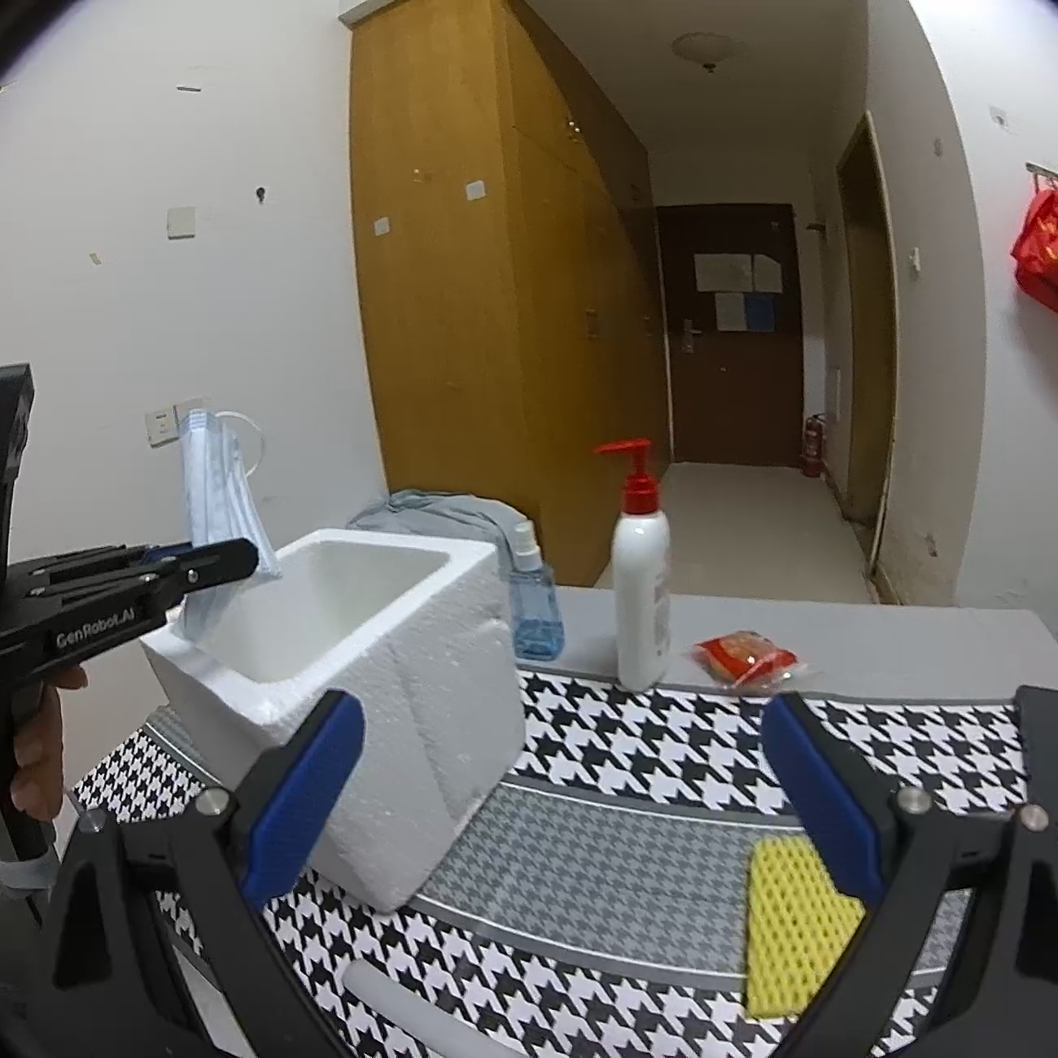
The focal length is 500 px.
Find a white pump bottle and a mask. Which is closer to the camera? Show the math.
White pump bottle: pixel (642, 587), depth ≈ 36.0 cm
Mask: pixel (214, 481), depth ≈ 19.9 cm
Depths: 19.9 < 36.0
Closer to the camera: mask
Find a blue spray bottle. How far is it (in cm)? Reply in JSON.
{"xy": [534, 601], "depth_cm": 44.1}
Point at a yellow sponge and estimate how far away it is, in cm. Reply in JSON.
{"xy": [797, 929], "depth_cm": 17.9}
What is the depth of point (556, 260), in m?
1.52
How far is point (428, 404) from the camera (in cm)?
152.7
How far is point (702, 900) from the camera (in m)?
0.22
